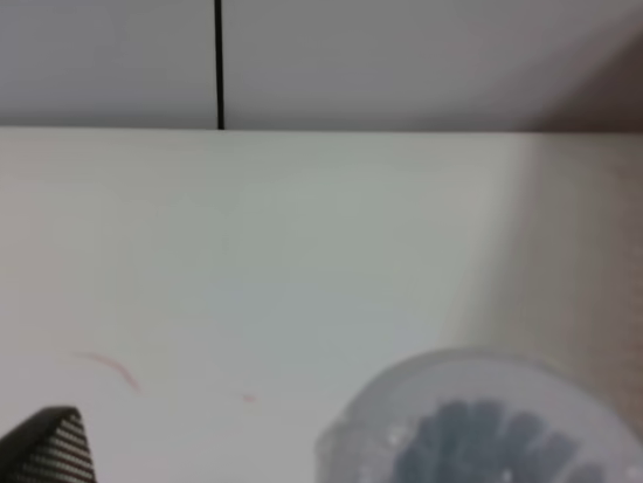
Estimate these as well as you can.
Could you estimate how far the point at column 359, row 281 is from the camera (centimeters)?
35.1 centimeters
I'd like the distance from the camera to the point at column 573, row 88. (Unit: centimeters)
47.9 centimeters
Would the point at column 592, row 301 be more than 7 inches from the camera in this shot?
yes
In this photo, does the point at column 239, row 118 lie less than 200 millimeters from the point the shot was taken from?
no
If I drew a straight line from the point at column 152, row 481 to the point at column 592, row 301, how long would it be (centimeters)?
23.4 centimeters
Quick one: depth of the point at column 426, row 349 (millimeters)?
322 millimeters
